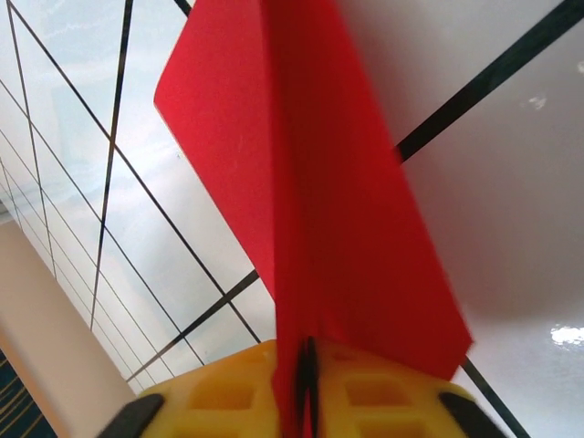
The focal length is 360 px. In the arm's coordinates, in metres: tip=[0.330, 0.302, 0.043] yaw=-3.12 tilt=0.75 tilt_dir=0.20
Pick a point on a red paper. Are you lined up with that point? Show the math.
Red paper: at (265, 99)
Going straight down, the gripper lands at: (350, 306)
Error right in the picture ≈ -0.036 m
Error up in the picture ≈ 0.053 m
Picture right, in the arm's axes = (cos(yaw), sin(yaw)) = (cos(-3.12), sin(-3.12)) = (-1.000, -0.022)
Picture up, in the arm's axes = (-sin(yaw), cos(yaw)) = (0.022, -1.000)
Move = error right × picture right + error up × picture up = -0.036 × (-1.000, -0.022) + 0.053 × (0.022, -1.000) = (0.037, -0.052) m
Goal = tip + move = (0.330, 0.302) + (0.037, -0.052) = (0.367, 0.250) m
Distance to move = √(0.037² + (-0.052)²) = 0.064 m
Lined up (within 0.02 m)? 0.064 ≥ 0.02, so no
